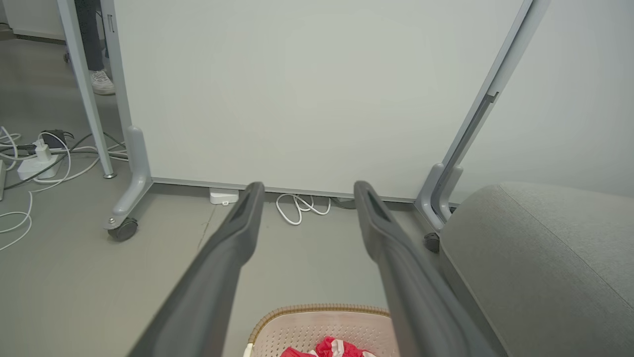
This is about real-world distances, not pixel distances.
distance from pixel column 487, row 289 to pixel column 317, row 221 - 0.49 meters.
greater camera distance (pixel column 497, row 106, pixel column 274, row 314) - Pixel column 497, row 106.
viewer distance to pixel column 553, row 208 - 0.47 meters.
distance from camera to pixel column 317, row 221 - 0.83 meters.
